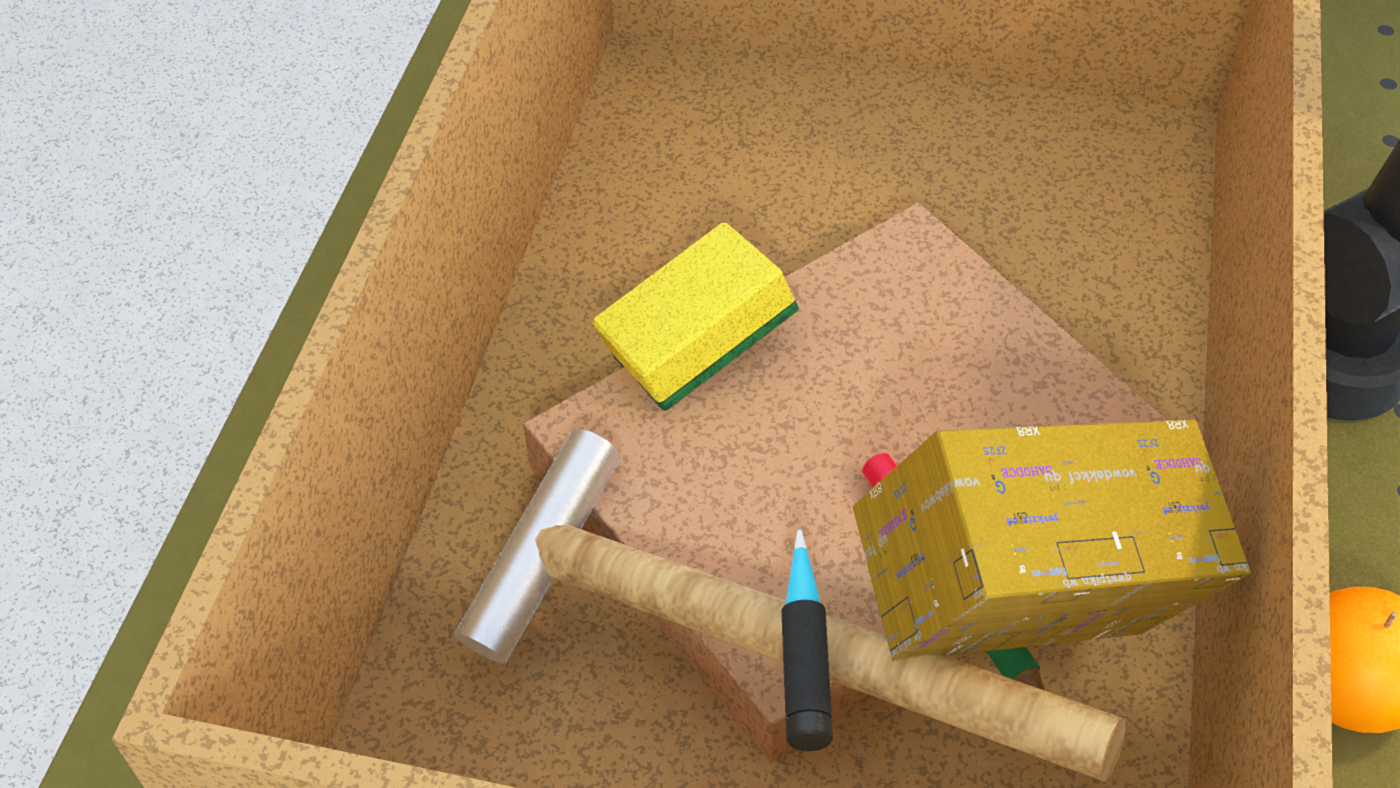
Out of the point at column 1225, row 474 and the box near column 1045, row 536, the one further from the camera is the point at column 1225, row 474.
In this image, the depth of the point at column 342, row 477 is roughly 68.4 cm.
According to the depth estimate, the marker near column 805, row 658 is 63.3 cm from the camera.
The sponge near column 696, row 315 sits 77.9 cm from the camera.
